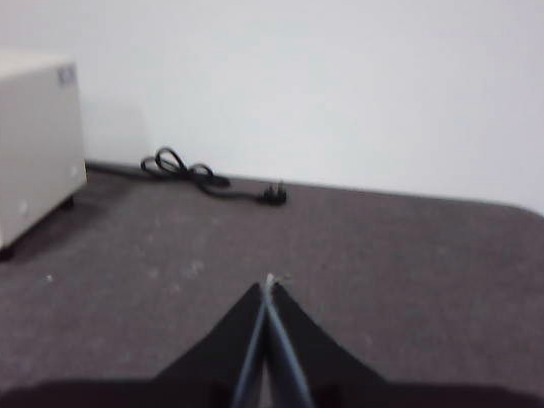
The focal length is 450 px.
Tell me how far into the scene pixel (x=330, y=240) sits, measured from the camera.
approximately 614 mm
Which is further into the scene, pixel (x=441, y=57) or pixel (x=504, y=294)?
pixel (x=441, y=57)
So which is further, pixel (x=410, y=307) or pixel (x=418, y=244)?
pixel (x=418, y=244)
